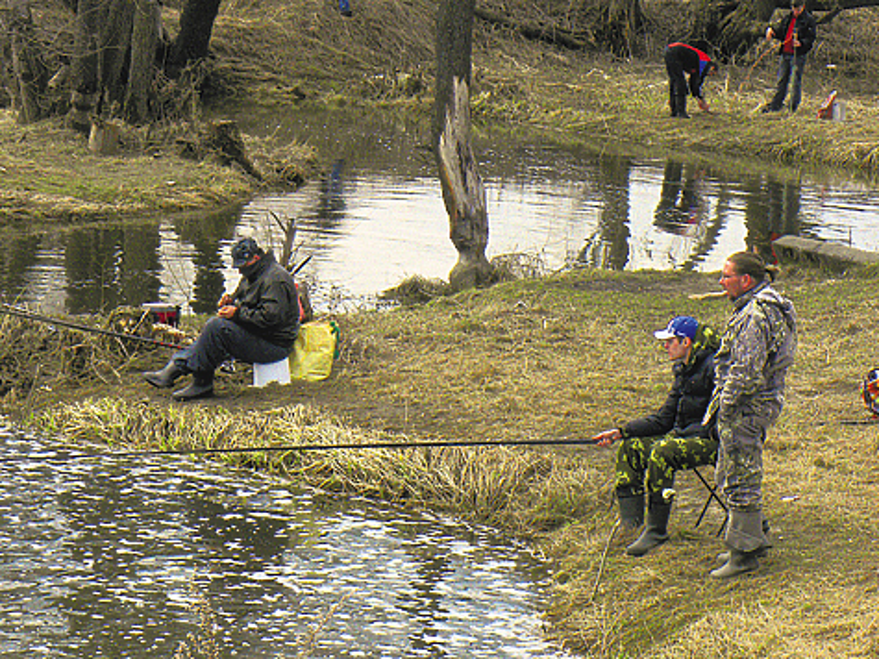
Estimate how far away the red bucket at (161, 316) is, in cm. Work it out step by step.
Edge pixels: (142, 308), (180, 313)
Actual size: about 31.7 cm
Size in pixels = sqrt((180 - 142)^2 + (313 - 308)^2) = 38 px
Focal length: about 2370 px
Distance from the camera = focal length * actual size / size in pixels = 2370 * 31.7 / 38 = 1977.1 cm
